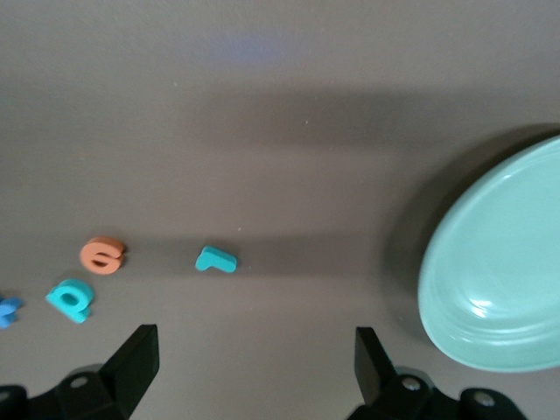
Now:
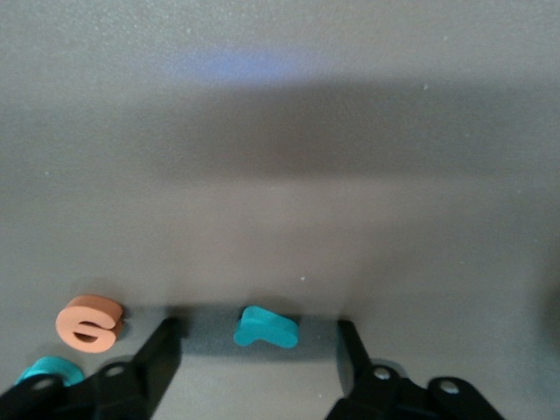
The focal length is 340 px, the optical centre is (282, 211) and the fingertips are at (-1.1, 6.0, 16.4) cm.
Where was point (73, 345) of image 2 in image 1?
[91, 268]
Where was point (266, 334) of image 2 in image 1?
[216, 263]
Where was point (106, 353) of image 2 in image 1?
[111, 276]
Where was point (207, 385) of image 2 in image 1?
[176, 298]
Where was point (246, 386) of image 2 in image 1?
[202, 299]
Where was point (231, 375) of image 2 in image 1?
[193, 291]
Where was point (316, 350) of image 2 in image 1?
[247, 274]
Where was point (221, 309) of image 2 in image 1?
[189, 246]
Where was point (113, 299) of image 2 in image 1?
[119, 240]
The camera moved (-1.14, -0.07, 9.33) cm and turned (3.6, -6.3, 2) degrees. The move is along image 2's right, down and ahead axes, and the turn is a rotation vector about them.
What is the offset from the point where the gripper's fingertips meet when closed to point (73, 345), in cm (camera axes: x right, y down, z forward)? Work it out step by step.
Same point in image 1: (91, 268)
Lens distortion: small
Without the rotation = (91, 268) rotated by (-3.6, 6.3, -2) degrees = (138, 292)
Disparity in x = 138 - 73 = 65 px
Pixels from centre = 138 - 282 = -144 px
Depth = (focal length · move right - pixels from centre · move ahead) / disparity = (340 · (-1.14) - (-144) · 9.33) / 65 = (-387.6 - (-1343.52)) / 65 = 955.92 / 65 = 14.7 cm
Right of the camera = (x - centre x) · depth / focal length = (73 - 282) · 14.7 / 340 = -9.0 cm
Down from the camera = (y - centre y) · depth / focal length = (345 - 211) · 14.7 / 340 = 5.8 cm
From the fingertips = (right, down, depth) - fingertips = (-9.0, 5.8, 14.7) - (-1.1, 6.0, 16.4) = (-7.9, -0.2, -1.7) cm
Between the fingers? no
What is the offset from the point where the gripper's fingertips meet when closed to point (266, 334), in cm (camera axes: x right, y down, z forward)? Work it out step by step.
Same point in image 1: (216, 263)
Lens distortion: small
Without the rotation = (216, 263) rotated by (-3.6, 6.3, -2) degrees = (256, 286)
Disparity in y = 286 - 334 = -48 px
Pixels from centre = 286 - 211 = 75 px
Depth = (focal length · move down - pixels from centre · move ahead) / disparity = (340 · (-0.07) - 75 · 9.33) / (-48) = (-23.8 - 699.75) / (-48) = -723.55 / (-48) = 15.1 cm
Right of the camera = (x - centre x) · depth / focal length = (266 - 282) · 15.1 / 340 = -0.7 cm
Down from the camera = (y - centre y) · depth / focal length = (334 - 211) · 15.1 / 340 = 5.5 cm
From the fingertips = (right, down, depth) - fingertips = (-0.7, 5.5, 15.1) - (-1.1, 6.0, 16.4) = (0.4, -0.5, -1.3) cm
Between the fingers? yes
